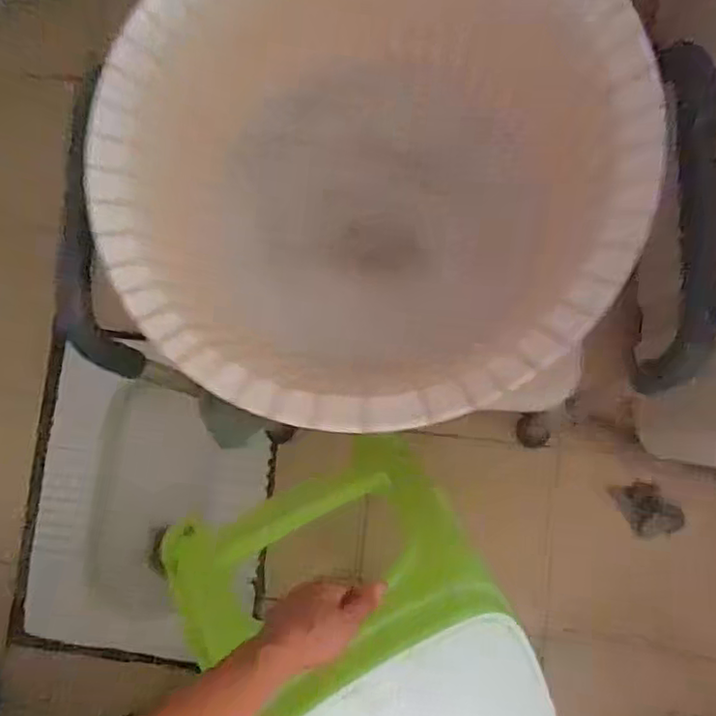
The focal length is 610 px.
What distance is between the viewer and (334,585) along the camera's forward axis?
0.51 metres

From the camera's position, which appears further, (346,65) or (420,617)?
(346,65)

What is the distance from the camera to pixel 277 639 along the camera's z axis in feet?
1.53

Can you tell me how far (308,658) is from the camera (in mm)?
459

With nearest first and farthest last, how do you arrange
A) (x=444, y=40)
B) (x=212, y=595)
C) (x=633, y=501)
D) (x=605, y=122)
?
(x=605, y=122) < (x=444, y=40) < (x=212, y=595) < (x=633, y=501)

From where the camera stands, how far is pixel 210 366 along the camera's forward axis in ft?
1.56

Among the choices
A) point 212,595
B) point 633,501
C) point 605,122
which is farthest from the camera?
point 633,501

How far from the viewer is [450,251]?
571 millimetres

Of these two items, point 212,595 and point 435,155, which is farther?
point 212,595

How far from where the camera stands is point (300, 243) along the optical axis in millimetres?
591

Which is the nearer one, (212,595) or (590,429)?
(212,595)

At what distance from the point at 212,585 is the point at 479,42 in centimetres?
57.6

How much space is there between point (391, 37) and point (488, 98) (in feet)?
0.34

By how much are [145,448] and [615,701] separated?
89.7 cm

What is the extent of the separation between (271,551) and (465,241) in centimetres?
37.3

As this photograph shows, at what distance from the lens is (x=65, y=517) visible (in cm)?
98.4

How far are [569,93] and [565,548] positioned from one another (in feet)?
2.38

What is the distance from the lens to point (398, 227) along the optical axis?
0.58m

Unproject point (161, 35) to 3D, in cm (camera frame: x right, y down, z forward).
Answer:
(-16.2, -26.7, 51.3)

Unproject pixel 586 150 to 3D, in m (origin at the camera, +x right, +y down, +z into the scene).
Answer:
(0.183, -0.166, 0.495)

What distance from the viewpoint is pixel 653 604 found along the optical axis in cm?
95.4

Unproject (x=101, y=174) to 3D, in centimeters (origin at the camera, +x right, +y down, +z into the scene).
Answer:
(-20.9, -14.9, 50.2)

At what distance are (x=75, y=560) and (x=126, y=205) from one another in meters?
0.73
